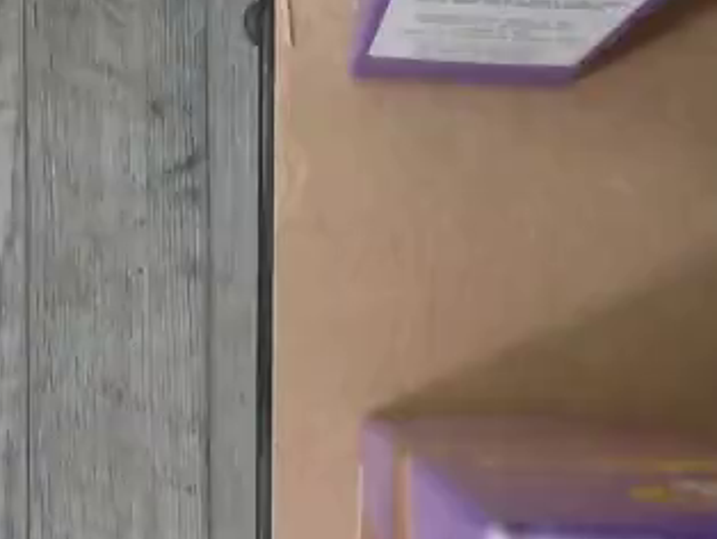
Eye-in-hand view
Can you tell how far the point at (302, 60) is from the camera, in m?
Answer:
0.299 m
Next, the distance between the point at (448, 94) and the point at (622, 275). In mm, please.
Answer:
54 mm
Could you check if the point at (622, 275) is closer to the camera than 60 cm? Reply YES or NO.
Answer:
YES
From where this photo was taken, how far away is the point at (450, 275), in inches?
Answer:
11.7 in
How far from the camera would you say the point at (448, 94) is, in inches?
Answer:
11.8 in
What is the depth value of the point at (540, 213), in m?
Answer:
0.300 m
